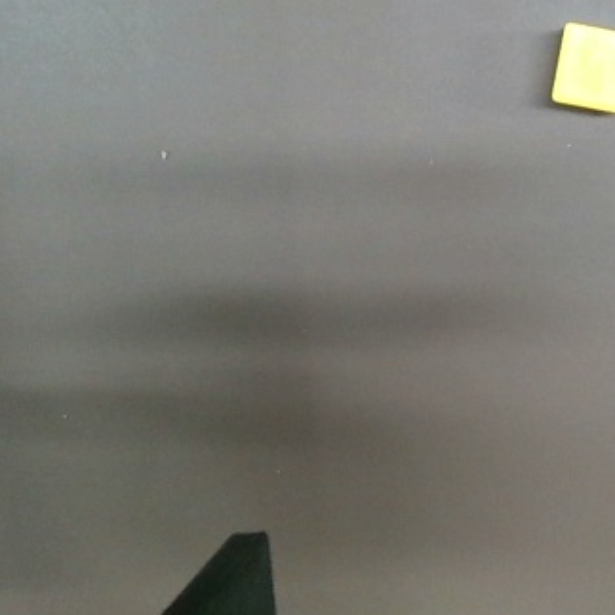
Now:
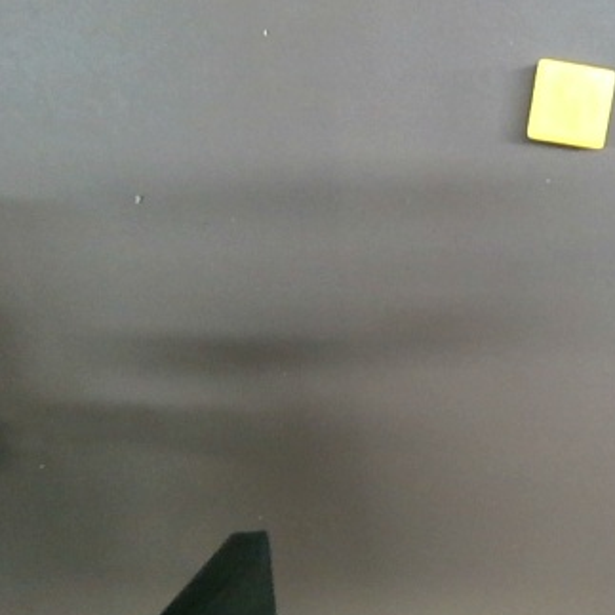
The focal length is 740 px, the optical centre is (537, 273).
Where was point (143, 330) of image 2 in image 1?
[167, 285]
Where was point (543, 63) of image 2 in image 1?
[569, 27]
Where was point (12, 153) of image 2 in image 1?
[40, 106]
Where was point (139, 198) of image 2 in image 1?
[166, 154]
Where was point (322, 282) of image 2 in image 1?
[344, 241]
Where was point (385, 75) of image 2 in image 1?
[411, 36]
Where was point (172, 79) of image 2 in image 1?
[200, 35]
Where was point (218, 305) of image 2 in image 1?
[240, 262]
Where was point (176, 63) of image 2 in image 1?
[204, 20]
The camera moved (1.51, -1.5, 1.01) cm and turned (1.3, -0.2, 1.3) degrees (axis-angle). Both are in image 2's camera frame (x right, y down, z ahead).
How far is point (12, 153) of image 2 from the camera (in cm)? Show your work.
Match in image 1: (40, 106)
Lens distortion: too large to triangulate
Depth by eye: about 52.6 cm
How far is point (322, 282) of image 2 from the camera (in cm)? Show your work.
Match in image 1: (344, 241)
Lens distortion: small
With the camera's turn undone = (344, 241) rotated by (-1.3, 0.2, -1.3) degrees = (346, 262)
Disparity in x = 346 - 322 = 24 px
Pixels from centre = 346 - 537 = -191 px
Depth = (focal length * move right - pixels from centre * move ahead) / disparity = (740 * 1.51 - (-191) * 1.01) / 24 = (1117.4 - (-192.91)) / 24 = 1310.31 / 24 = 54.6 cm
